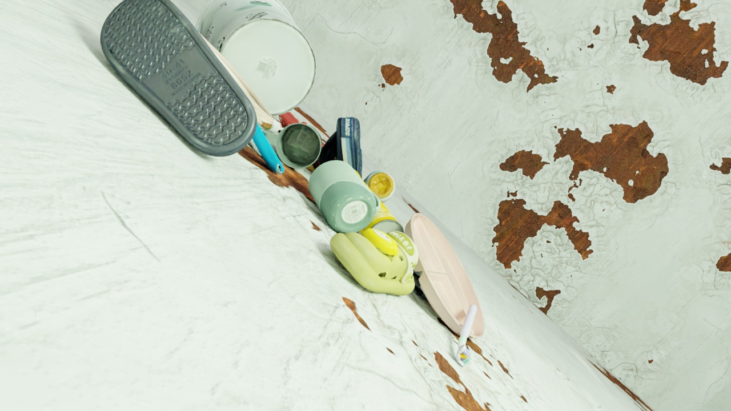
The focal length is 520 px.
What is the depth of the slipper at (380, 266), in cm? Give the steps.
Edges: (332, 252), (418, 252)
Actual size parallel to the image plane ~ 11.5 cm
Size in pixels = 418 - 332 = 86 px
Distance from the camera = focal length * actual size / size in pixels = 520 * 11.5 / 86 = 69.5 cm
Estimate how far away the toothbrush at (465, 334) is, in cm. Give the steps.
Edges: (471, 304), (462, 366)
Actual size parallel to the image plane ~ 9.1 cm
Size in pixels = sqrt((471 - 462)**2 + (366 - 304)**2) = 63 px
Distance from the camera = focal length * actual size / size in pixels = 520 * 9.1 / 63 = 75.1 cm
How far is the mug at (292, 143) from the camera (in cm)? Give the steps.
Edges: (267, 140), (321, 140)
Actual size parallel to the image plane ~ 10.3 cm
Size in pixels = 321 - 267 = 54 px
Distance from the camera = focal length * actual size / size in pixels = 520 * 10.3 / 54 = 99.2 cm
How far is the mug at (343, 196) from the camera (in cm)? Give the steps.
Edges: (316, 167), (365, 227)
Actual size parallel to the image plane ~ 12.4 cm
Size in pixels = sqrt((365 - 316)**2 + (227 - 167)**2) = 77 px
Distance from the camera = focal length * actual size / size in pixels = 520 * 12.4 / 77 = 83.7 cm
